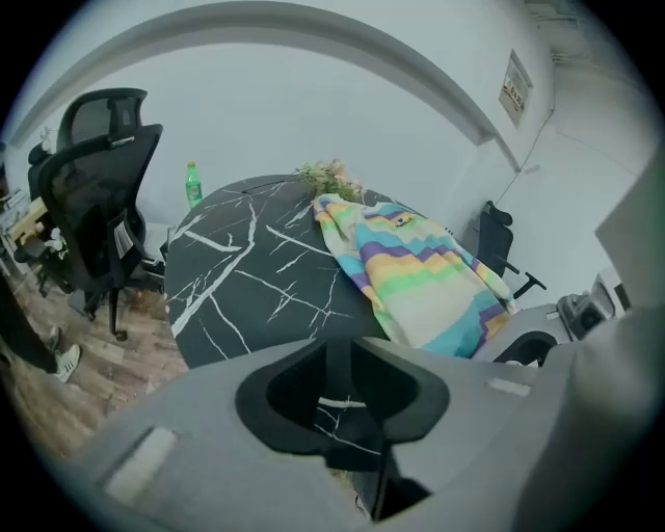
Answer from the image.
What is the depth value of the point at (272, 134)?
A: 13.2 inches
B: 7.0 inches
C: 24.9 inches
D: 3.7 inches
C
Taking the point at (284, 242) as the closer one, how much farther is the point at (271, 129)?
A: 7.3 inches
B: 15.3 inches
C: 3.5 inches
B
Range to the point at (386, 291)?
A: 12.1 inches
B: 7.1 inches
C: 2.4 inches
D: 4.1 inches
B
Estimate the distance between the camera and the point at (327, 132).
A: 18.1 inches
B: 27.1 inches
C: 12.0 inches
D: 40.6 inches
B
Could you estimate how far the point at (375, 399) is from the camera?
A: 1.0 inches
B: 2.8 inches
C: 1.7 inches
B
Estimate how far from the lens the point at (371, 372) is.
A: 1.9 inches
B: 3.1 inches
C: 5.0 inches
B
